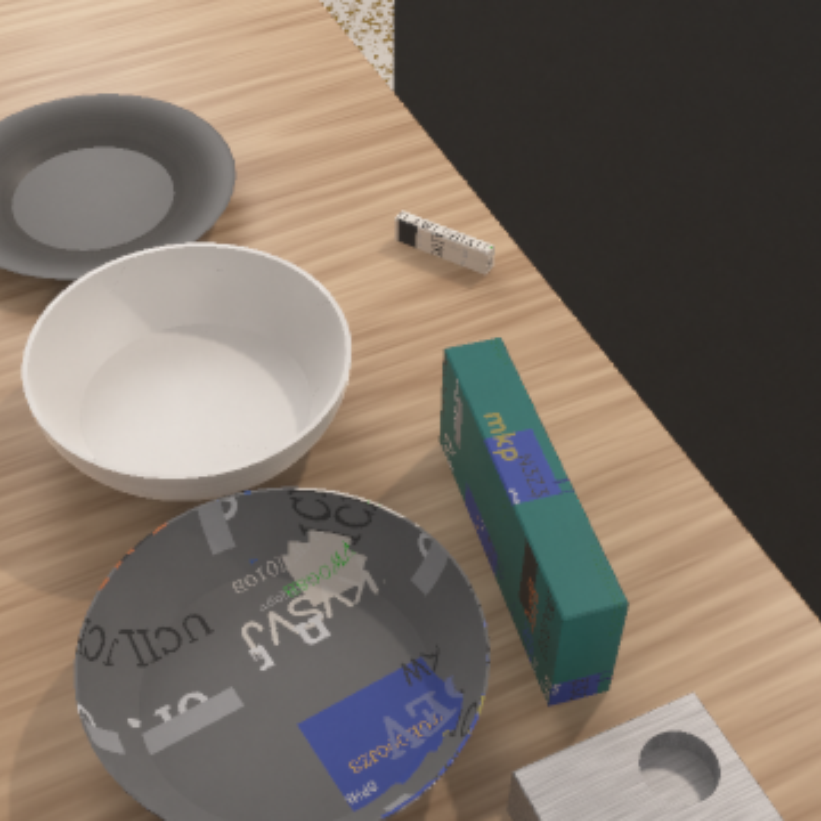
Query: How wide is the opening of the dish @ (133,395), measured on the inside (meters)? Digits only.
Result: 0.13
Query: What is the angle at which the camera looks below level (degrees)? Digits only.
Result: 48
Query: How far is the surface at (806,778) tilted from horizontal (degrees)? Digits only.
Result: 0
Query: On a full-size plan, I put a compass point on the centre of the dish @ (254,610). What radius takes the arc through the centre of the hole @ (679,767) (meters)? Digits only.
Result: 0.14
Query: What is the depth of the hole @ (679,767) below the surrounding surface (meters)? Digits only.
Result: 0.01
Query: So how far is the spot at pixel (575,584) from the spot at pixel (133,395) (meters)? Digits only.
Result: 0.22
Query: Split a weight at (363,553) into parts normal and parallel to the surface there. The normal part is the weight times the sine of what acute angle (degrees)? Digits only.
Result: 39
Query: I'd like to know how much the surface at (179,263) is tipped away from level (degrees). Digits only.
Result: 78
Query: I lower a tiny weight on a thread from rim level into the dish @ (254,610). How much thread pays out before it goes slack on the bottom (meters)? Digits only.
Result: 0.03
